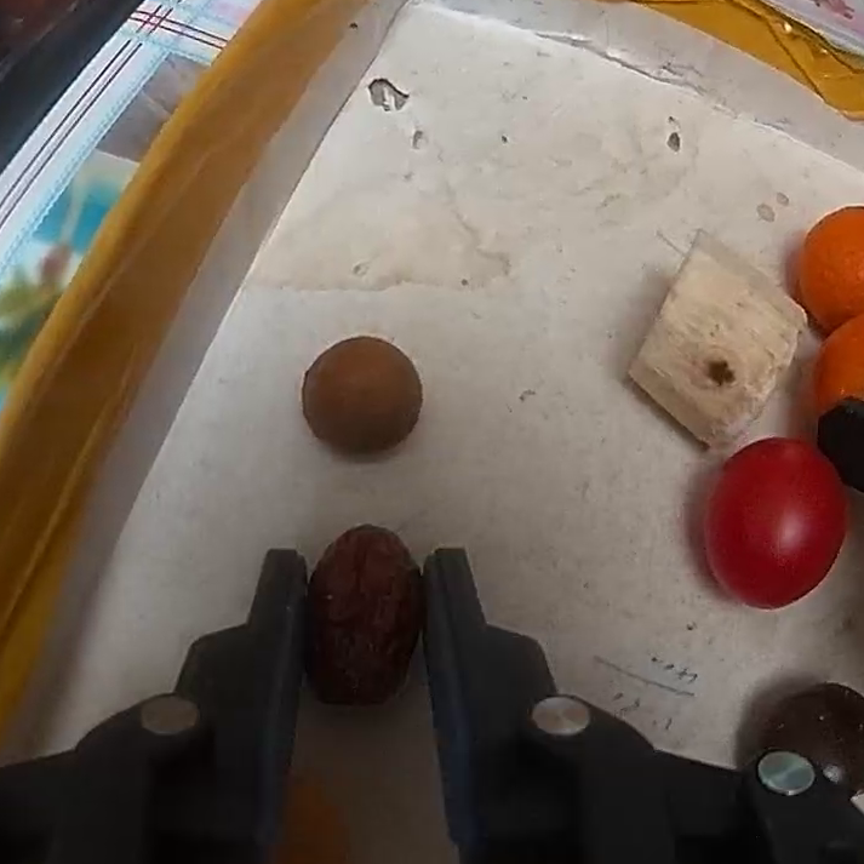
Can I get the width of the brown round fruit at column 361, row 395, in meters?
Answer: About 0.021 m.
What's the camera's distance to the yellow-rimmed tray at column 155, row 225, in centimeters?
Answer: Somewhere near 11.5 cm.
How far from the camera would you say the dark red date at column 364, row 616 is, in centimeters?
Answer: 11.2 cm or so.
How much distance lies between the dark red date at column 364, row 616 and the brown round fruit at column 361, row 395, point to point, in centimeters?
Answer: It's about 3.7 cm.
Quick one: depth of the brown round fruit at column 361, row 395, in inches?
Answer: Looks like 5.0 in.
